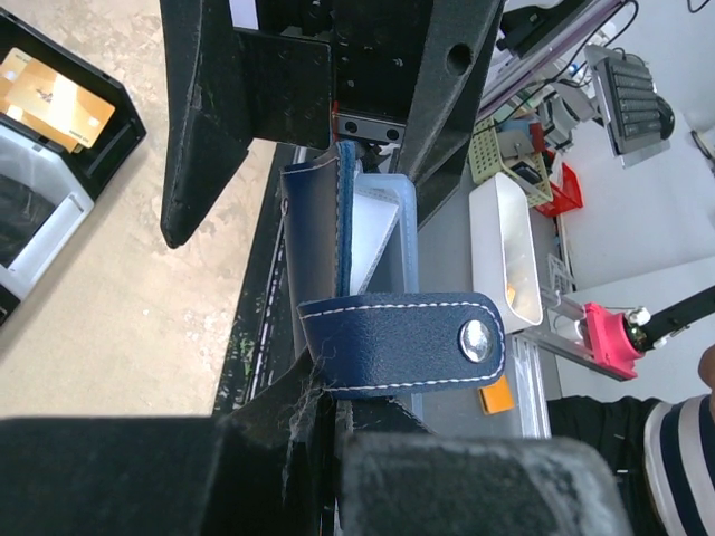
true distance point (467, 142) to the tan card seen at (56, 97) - 18.9 inches.
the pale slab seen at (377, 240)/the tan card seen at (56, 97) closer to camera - The pale slab.
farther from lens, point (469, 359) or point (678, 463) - Point (678, 463).
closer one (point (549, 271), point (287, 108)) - Point (287, 108).
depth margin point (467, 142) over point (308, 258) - 2.3 inches.
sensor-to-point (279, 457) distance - 1.7 inches.
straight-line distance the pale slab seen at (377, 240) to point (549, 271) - 117.7 inches.
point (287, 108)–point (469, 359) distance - 5.8 inches.
